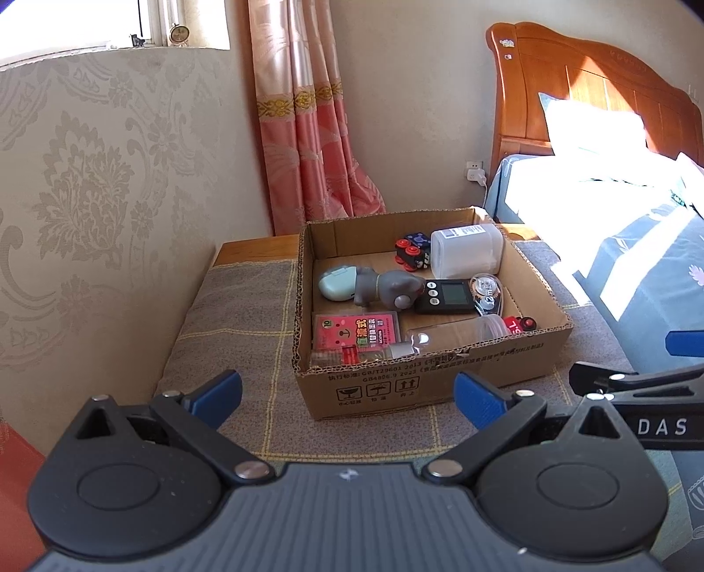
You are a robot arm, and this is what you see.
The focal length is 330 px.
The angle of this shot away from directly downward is 50 deg.
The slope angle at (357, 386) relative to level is 90 deg.
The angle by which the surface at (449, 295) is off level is 3 deg.
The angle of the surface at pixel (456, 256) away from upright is 9 deg.
